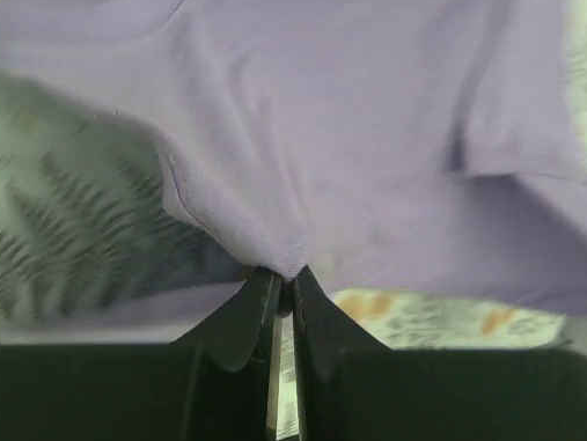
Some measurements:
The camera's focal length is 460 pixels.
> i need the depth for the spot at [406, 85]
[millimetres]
295mm.
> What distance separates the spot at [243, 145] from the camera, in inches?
9.2in.
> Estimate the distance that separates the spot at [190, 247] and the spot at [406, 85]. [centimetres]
17.2cm.
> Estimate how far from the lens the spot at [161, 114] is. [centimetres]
19.5cm.
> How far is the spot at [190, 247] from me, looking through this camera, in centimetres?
25.7cm.
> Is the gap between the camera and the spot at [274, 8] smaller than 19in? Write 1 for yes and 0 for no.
1
